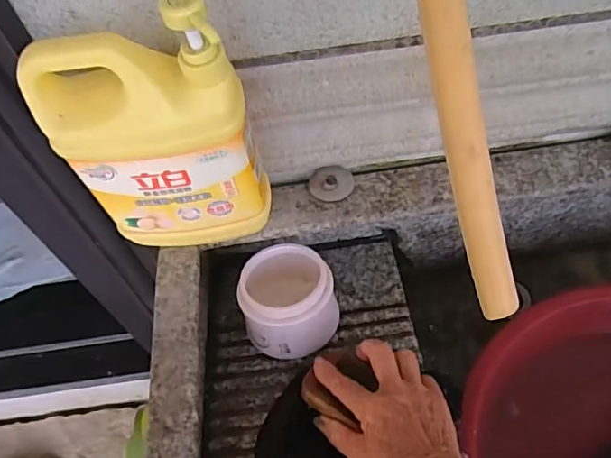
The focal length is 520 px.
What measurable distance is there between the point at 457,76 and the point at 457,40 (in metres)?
0.016

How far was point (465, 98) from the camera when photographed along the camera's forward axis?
9.65 inches

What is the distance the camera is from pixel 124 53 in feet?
1.161

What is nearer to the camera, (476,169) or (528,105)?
(476,169)

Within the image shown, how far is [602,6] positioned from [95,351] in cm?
98.2

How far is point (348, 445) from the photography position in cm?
42.1

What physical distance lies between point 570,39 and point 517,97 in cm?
6.5

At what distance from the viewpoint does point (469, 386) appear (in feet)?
1.624

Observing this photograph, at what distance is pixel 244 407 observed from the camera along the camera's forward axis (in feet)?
1.659

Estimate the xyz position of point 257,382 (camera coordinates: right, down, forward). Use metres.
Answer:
(-0.048, 0.156, 0.523)

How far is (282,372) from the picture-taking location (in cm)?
52.6

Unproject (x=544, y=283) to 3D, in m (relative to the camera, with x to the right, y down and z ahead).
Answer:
(0.315, 0.072, 0.667)

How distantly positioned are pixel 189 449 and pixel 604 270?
57.5 centimetres

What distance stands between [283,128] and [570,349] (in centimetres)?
40.4

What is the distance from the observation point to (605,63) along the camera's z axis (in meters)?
0.452

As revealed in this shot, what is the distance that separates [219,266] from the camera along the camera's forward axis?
2.004ft

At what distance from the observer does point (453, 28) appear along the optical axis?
231mm

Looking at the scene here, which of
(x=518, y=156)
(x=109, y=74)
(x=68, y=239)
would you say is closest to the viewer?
(x=109, y=74)

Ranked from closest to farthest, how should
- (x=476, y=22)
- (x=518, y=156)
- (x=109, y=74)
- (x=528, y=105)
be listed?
1. (x=109, y=74)
2. (x=476, y=22)
3. (x=528, y=105)
4. (x=518, y=156)

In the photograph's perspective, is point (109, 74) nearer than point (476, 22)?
Yes

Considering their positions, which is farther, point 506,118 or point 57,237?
point 57,237

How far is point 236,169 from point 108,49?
0.416 ft

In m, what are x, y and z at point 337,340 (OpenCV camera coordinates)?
(0.034, 0.118, 0.545)
